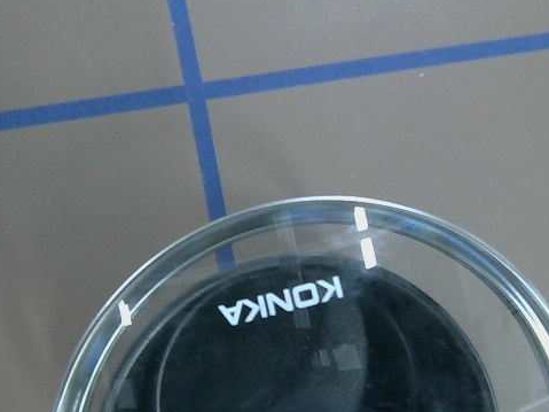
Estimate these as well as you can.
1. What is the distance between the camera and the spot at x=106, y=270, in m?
Looks like 0.302 m.
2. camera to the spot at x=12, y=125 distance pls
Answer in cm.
Depth: 30.2 cm.
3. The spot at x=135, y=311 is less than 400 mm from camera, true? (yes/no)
Yes.
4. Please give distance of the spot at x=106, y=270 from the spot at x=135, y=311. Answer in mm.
Somewhere around 111 mm.
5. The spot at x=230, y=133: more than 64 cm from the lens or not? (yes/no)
No.
